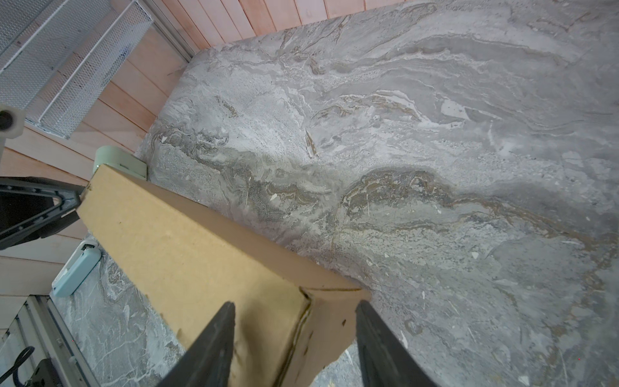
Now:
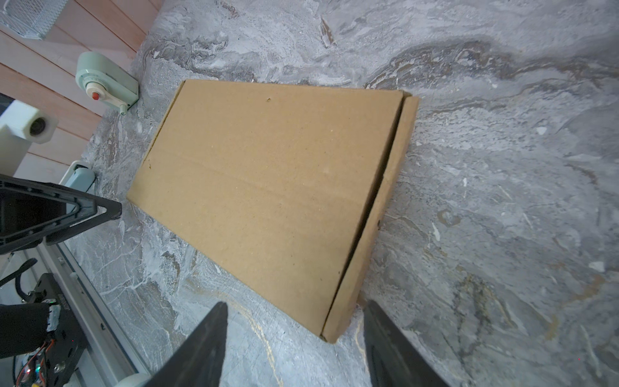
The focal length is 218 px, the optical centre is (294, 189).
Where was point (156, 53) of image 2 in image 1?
[164, 138]
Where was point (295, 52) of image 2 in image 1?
[285, 158]
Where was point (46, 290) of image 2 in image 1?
[45, 379]
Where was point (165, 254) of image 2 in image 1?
[169, 345]
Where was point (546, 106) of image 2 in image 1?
[476, 234]
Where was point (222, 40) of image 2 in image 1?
[224, 136]
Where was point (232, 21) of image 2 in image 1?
[232, 120]
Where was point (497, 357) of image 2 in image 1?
out of view
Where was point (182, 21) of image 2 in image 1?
[188, 112]
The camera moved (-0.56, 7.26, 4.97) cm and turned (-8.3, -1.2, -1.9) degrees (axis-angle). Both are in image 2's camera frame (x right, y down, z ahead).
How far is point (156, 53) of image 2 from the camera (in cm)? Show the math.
In image 1: (164, 138)
Lens distortion: small, but non-square pixels can throw off triangulation
Depth by eye: about 47.6 cm
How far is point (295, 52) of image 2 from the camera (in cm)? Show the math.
In image 1: (285, 158)
Lens distortion: small, but non-square pixels can throw off triangulation
Depth by eye: about 28.7 cm
